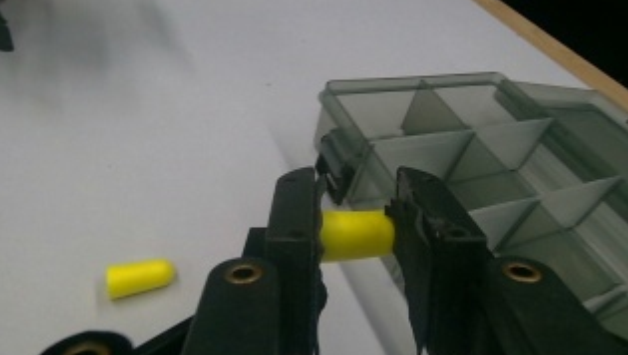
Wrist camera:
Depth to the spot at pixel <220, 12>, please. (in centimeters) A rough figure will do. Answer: It's roughly 35 cm from the lens.
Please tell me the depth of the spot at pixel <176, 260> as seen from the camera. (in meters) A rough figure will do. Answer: Depth: 0.18 m.
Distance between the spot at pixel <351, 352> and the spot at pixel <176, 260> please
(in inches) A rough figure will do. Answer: roughly 3 in
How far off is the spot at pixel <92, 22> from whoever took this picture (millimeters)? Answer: Close to 305 mm.
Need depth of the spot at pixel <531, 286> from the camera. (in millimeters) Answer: That's 64 mm.
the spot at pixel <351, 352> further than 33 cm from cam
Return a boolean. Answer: false
